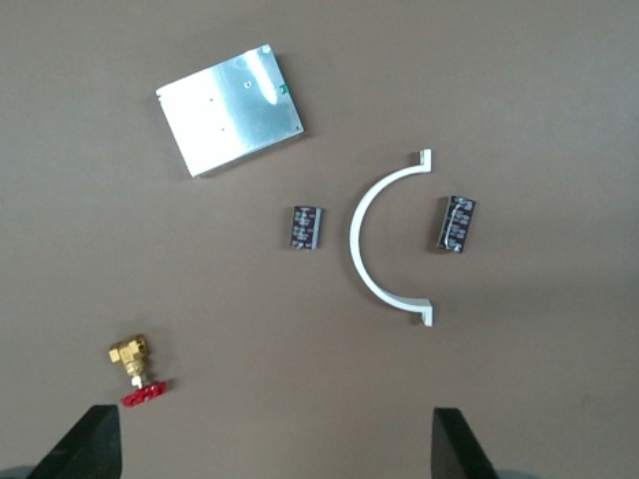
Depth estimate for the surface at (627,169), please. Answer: approx. 627 millimeters
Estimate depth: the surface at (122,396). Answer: approx. 626 millimeters
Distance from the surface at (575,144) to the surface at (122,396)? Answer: approx. 611 millimeters
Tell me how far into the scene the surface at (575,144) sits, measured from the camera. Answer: approx. 621 millimeters
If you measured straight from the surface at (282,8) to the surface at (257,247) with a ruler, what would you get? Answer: approx. 269 millimeters
